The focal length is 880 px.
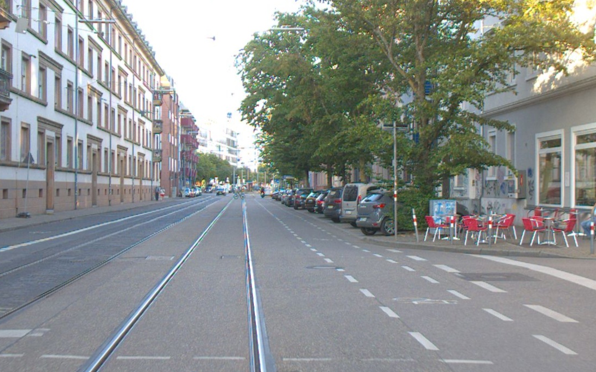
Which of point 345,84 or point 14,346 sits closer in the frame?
point 14,346

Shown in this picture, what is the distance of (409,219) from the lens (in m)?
29.0

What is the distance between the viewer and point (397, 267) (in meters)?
16.9

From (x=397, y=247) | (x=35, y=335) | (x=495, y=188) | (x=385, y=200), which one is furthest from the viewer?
(x=495, y=188)

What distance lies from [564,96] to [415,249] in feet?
33.8

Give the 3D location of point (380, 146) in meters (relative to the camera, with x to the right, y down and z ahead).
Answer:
(2.61, -1.20, 27.92)

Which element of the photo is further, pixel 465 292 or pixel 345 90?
pixel 345 90

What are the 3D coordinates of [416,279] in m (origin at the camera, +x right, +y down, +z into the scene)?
(1.97, 1.49, 14.78)

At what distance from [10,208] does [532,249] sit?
25118mm

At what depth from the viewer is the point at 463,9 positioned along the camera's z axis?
26.8 meters

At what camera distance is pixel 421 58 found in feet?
90.2

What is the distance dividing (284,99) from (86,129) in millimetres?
16092

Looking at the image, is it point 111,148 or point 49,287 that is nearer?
point 49,287

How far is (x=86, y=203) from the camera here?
58113 millimetres

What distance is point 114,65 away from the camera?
70616mm

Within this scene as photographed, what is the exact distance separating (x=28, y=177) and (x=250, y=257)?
2514cm

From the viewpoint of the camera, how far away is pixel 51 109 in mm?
47478

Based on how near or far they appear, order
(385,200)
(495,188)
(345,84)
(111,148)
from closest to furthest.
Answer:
1. (385,200)
2. (495,188)
3. (345,84)
4. (111,148)

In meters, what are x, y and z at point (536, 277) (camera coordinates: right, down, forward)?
(4.15, 1.52, 15.54)

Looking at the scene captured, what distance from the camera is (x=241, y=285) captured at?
13.8 meters

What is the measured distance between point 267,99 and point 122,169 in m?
22.1

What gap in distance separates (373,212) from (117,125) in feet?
153

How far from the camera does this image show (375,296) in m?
12.4
